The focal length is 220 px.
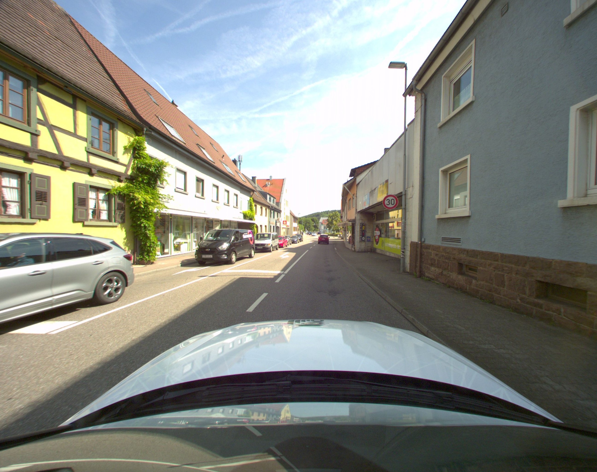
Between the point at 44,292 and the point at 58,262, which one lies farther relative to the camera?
the point at 58,262

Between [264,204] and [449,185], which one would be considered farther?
[264,204]

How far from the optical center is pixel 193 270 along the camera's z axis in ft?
33.3

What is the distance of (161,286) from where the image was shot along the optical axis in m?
6.93

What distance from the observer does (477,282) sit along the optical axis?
5.23 metres

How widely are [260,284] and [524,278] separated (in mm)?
6241

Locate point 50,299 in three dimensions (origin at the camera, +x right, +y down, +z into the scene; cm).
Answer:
(-453, 114, 401)

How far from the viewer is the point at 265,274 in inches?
346

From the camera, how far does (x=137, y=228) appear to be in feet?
34.6

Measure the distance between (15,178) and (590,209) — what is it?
13.2 m

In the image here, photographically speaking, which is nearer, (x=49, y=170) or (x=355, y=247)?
(x=49, y=170)

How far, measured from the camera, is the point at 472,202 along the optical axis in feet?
18.0

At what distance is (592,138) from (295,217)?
205ft

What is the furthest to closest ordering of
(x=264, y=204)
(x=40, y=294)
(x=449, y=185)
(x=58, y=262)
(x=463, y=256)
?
(x=264, y=204) → (x=449, y=185) → (x=463, y=256) → (x=58, y=262) → (x=40, y=294)

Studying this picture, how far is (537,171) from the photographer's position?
153 inches

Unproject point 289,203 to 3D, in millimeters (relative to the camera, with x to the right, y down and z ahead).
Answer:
(-3097, -7390, 53079)

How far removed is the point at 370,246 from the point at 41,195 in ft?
64.6

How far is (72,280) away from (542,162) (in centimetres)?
883

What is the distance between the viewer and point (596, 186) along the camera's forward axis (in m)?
3.22

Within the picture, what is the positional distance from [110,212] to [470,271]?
1315 cm

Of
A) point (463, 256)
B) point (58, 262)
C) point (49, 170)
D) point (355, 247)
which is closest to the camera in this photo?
point (58, 262)

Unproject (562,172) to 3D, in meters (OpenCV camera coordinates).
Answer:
(4.27, -1.01, 3.67)

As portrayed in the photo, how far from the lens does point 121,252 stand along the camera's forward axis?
5.57 m
